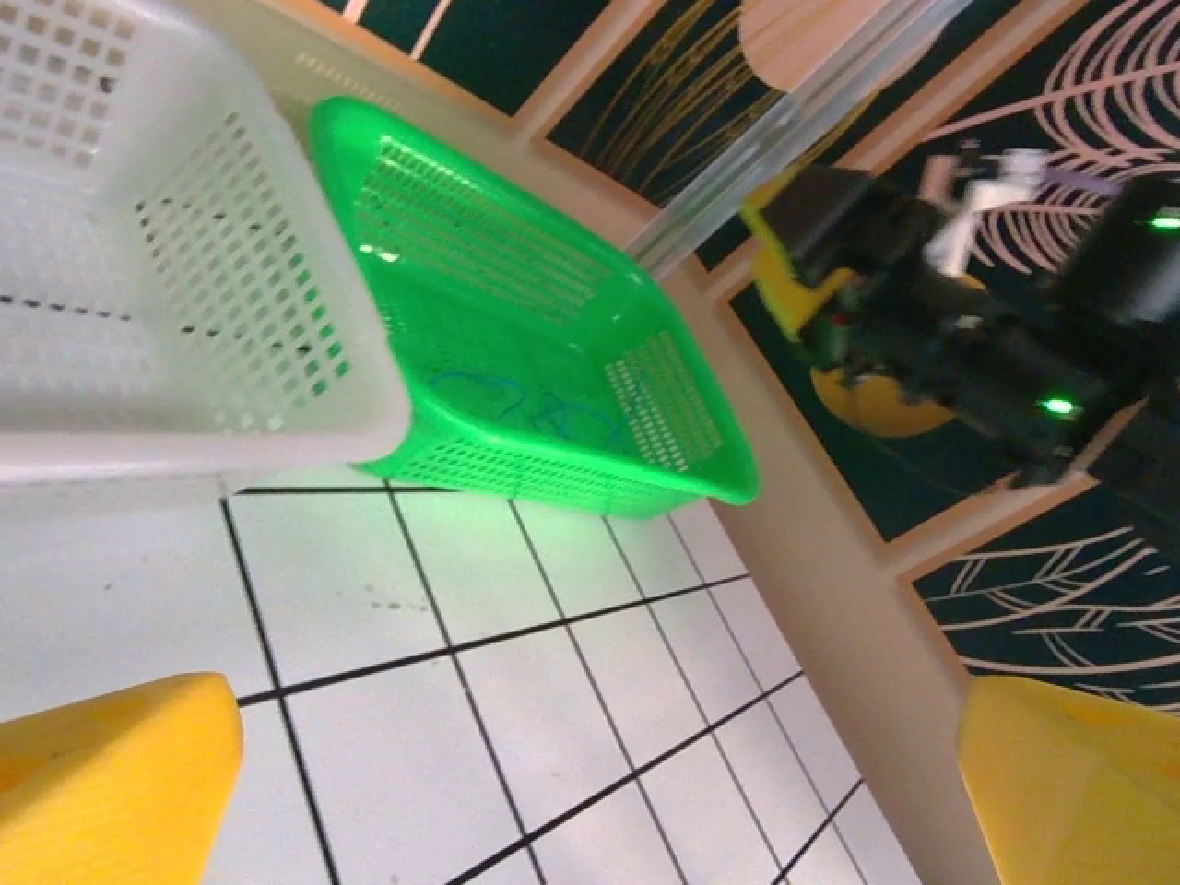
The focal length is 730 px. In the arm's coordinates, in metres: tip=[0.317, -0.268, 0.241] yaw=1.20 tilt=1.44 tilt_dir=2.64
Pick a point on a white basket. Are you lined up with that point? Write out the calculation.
White basket: pixel (194, 332)
Going straight down, the gripper lands: below the picture
Gap right in the picture ≈ -0.080 m
Gap up in the picture ≈ 0.258 m
Picture right, in the arm's axes = (cos(yaw), sin(yaw)) = (cos(1.20), sin(1.20)) = (0.362, 0.932)
Picture up, in the arm's axes = (-sin(yaw), cos(yaw)) = (-0.932, 0.362)
Move = gap right × picture right + gap up × picture up = -0.080 × (0.362, 0.932) + 0.258 × (-0.932, 0.362) = (-0.269, 0.019) m
New position = tip + move = (0.317, -0.268) + (-0.269, 0.019) = (0.048, -0.249) m
Distance to move = √((-0.269)² + 0.019²) = 0.270 m
Lined up (within 0.02 m)? 0.270 ≥ 0.02, so no
